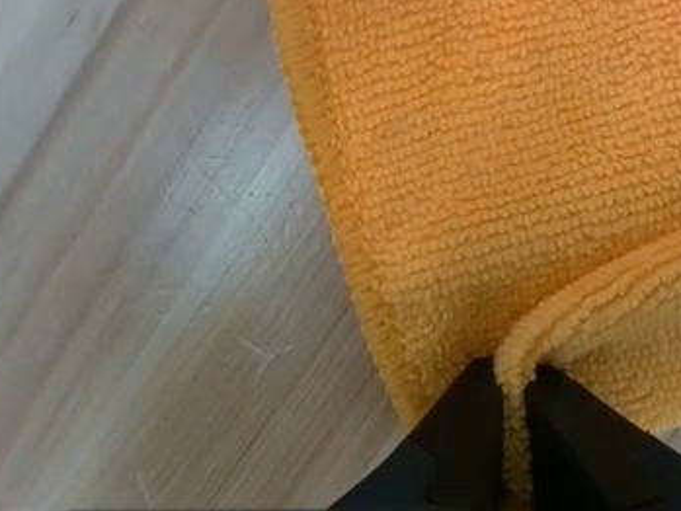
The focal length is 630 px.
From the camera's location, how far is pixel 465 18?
3.72 inches

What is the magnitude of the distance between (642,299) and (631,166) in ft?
0.068

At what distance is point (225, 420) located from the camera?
10.2cm

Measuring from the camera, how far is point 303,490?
101 mm

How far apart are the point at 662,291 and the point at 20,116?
0.100 m

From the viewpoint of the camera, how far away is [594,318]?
0.299ft

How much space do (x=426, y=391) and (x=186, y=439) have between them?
0.038 meters

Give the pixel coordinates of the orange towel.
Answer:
(541, 332)

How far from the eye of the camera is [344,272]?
0.098m

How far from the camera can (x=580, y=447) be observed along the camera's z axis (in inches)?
2.64

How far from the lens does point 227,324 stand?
0.331ft

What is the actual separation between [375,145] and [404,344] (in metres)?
0.031

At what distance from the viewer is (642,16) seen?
92mm

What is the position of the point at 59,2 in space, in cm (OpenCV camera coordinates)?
(-4.0, -3.7, 10.1)

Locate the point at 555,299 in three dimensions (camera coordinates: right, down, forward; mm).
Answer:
(33, 7, 94)
